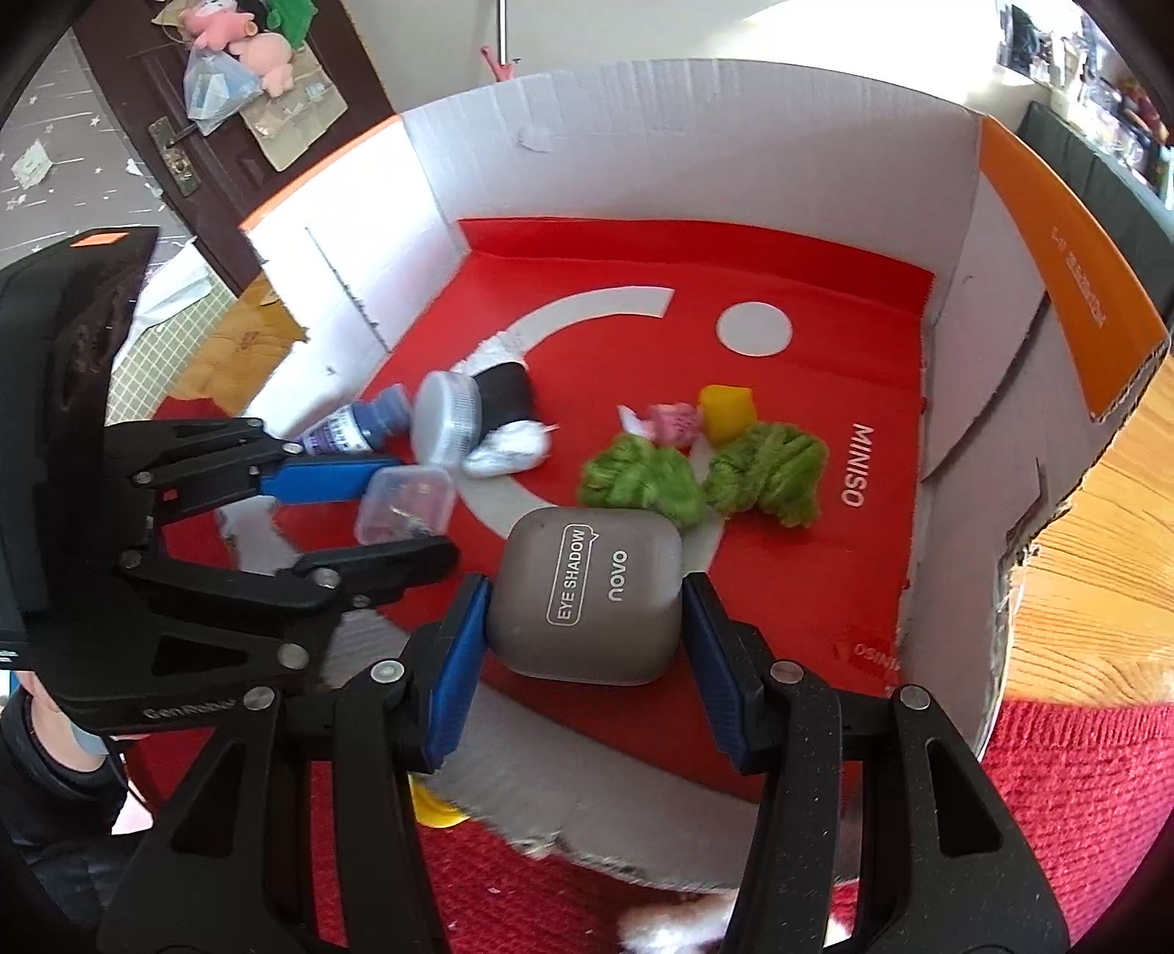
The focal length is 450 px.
Operator: Give me the width of the grey eye shadow case, please. Tell me briefly.
Robot: Approximately 1.8 inches.
Operator: Camera distance of the grey eye shadow case? Tell me briefly.
Robot: Roughly 4.1 inches from the viewpoint.
